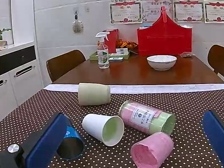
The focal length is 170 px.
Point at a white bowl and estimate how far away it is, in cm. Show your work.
Position in the image: (161, 62)
Opposite edges: (147, 63), (175, 63)
Apparent size = 175 - 147 = 28 px
Physical size ≈ 15.1 cm
Depth = focal length * physical size / apparent size = 170 * 15.1 / 28 = 91.7 cm
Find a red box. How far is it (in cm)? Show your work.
Position in the image: (164, 40)
Opposite edges: (137, 31), (192, 31)
Apparent size = 192 - 137 = 55 px
Physical size ≈ 42.3 cm
Depth = focal length * physical size / apparent size = 170 * 42.3 / 55 = 130.7 cm
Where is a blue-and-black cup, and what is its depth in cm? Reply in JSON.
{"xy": [70, 143], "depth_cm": 32.3}
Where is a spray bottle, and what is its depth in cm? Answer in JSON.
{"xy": [103, 53], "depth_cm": 99.6}
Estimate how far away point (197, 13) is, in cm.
136.1
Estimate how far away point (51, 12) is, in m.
1.474
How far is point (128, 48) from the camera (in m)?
1.361
